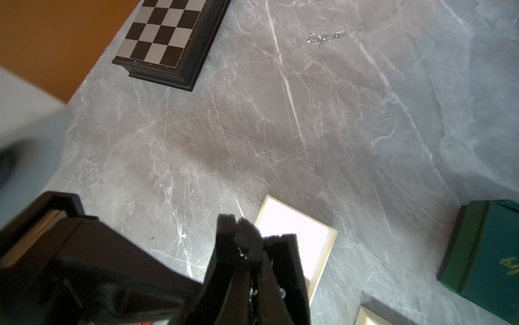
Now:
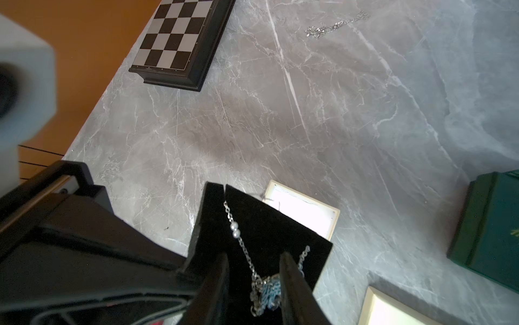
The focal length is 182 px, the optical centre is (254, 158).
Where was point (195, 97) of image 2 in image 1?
[187, 97]
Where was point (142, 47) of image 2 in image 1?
[128, 37]
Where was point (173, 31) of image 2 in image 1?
[164, 23]
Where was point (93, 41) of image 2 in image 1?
[71, 24]
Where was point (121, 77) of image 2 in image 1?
[102, 67]
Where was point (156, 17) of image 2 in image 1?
[144, 4]
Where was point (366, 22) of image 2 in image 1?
[367, 34]
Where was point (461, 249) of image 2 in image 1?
[452, 275]
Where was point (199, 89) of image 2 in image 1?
[190, 89]
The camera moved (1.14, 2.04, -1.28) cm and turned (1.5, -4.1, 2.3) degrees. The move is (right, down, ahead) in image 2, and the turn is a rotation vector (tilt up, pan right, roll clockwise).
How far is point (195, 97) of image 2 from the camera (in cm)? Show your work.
Match in image 1: (187, 97)
Lens distortion: small
Without the rotation = (187, 97) rotated by (-1.5, 4.1, -2.3) degrees = (200, 106)
Parallax in y = 106 - 97 = 9 px, too small to triangulate
Estimated depth ≈ 34.6 cm
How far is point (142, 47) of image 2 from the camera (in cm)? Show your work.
Match in image 1: (128, 37)
Lens distortion: small, but non-square pixels can throw off triangulation
Estimated depth ≈ 37.5 cm
